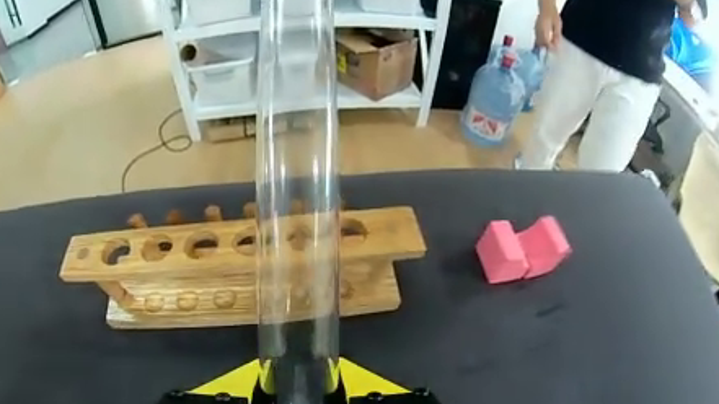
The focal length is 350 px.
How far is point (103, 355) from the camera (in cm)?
23.9
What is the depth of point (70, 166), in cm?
155.4
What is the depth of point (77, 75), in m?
2.26
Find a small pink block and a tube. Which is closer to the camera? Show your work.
Small pink block: pixel (499, 248), depth ≈ 26.0 cm
Tube: pixel (295, 166), depth ≈ 9.3 cm
Depths: 9.3 < 26.0
Closer: tube
